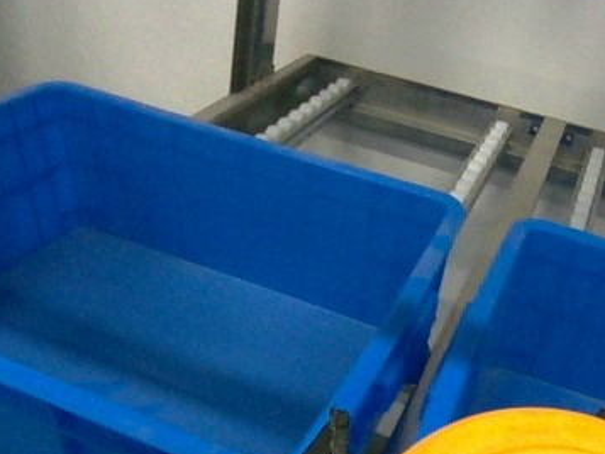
<question>What's the 3D distance point <121, 170> to point <444, 151> (millimetres)? Roughly is fine.</question>
<answer>673 mm.</answer>
<question>Could you work out the distance between point <111, 446> and point <355, 231> (millimetres)? Roughly is fine.</question>
<answer>302 mm.</answer>
<question>Give the depth of point <444, 151> relative to the camera. Give it in millimetres. Roughly is fine.</question>
<answer>1207 mm.</answer>
<question>Check: point <77, 366> nearer than 1000 mm to camera?</question>
<answer>Yes.</answer>
